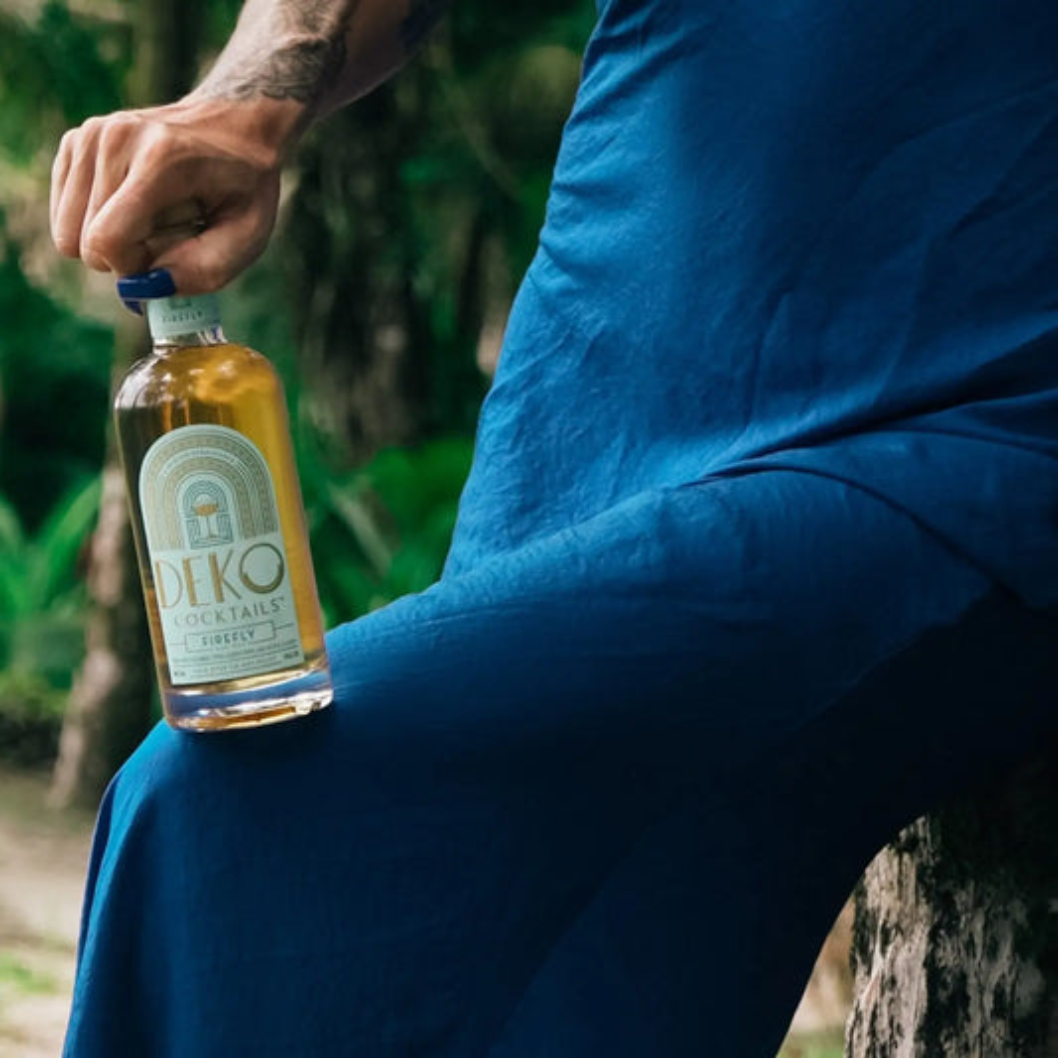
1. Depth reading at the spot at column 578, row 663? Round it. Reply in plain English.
It's about 1.6 metres away.
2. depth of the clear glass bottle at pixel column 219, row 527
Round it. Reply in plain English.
About 1.5 metres from the camera.
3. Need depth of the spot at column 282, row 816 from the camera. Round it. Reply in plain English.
That's 1.5 metres.
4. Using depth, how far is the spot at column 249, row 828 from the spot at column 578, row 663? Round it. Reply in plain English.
That's roughly 0.2 metres.
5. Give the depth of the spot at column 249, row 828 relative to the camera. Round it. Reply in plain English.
Roughly 1.5 metres from the viewpoint.
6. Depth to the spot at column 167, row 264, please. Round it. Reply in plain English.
1.5 metres from the camera.
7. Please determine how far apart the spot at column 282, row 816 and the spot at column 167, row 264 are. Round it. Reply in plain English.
I get 0.3 metres.
